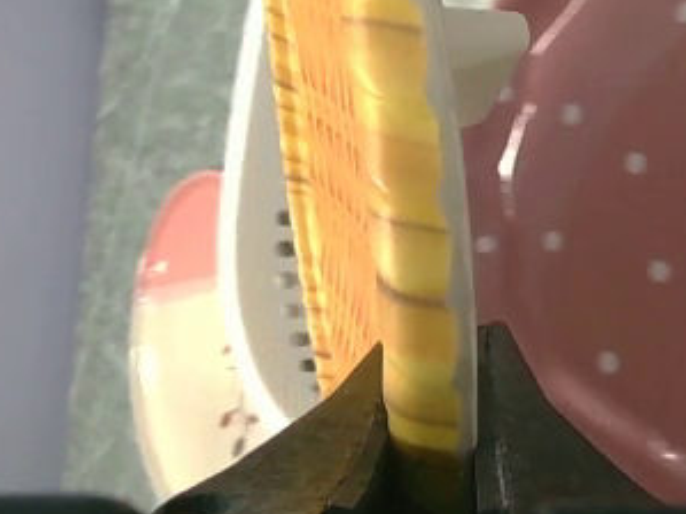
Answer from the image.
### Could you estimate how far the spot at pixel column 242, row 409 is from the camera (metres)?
0.506 metres

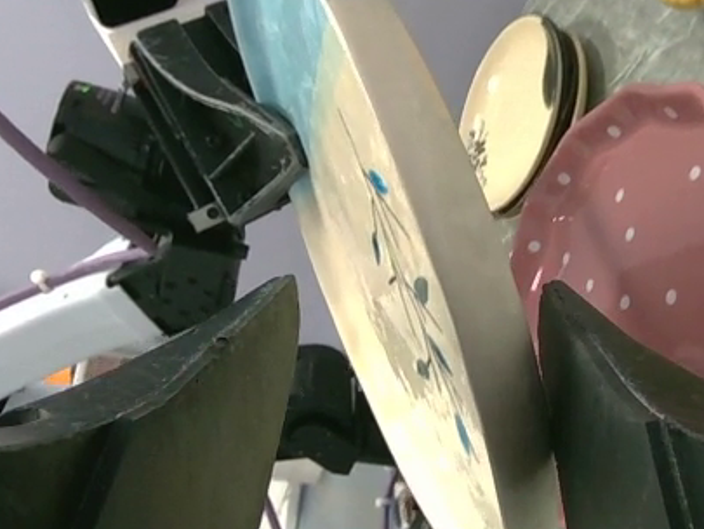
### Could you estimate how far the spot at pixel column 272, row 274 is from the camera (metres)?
0.871 metres

